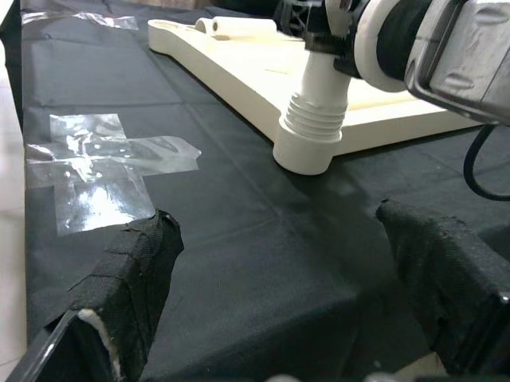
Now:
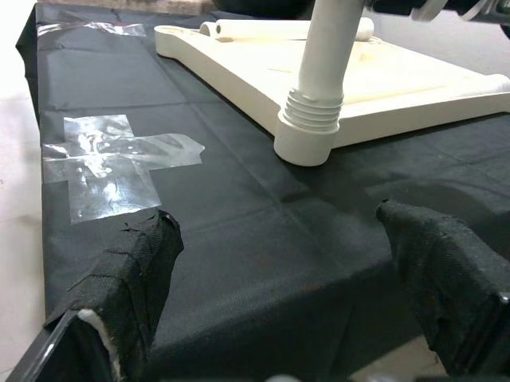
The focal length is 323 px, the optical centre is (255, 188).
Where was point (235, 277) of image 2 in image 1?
[236, 297]
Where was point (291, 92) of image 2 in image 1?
[294, 97]
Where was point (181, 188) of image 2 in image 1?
[176, 196]
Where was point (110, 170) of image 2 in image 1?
[100, 175]
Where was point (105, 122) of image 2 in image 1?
[95, 122]
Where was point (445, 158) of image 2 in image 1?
[443, 169]
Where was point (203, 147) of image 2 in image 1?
[200, 152]
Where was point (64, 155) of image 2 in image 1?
[50, 157]
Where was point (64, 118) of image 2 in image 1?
[51, 116]
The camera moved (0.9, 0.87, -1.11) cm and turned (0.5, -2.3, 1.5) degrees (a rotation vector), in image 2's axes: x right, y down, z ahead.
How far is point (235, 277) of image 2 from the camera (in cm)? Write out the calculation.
In image 1: (236, 297)
Lens distortion: small
With the camera's turn undone = (236, 297) rotated by (-0.5, 2.3, -1.5) degrees = (252, 300)
Shift in y = 300 − 277 = 23 px
Pixels from centre = 300 − 188 = 112 px
Depth = (focal length × move down − pixels from centre × move ahead) / shift = (323 × 0.87 − 112 × (-1.11)) / 23 = (281.01 − (-124.32)) / 23 = 405.33 / 23 = 17.6 cm
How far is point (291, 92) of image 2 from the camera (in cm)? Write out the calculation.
In image 1: (294, 97)
Lens distortion: small
With the camera's turn undone = (294, 97) rotated by (-0.5, 2.3, -1.5) degrees = (305, 98)
Shift in x = 305 − 291 = 14 px
Pixels from centre = 305 − 255 = 50 px
Depth = (focal length × move right − pixels from centre × move ahead) / shift = (323 × 0.9 − 50 × (-1.11)) / 14 = (290.7 − (-55.5)) / 14 = 346.2 / 14 = 24.7 cm
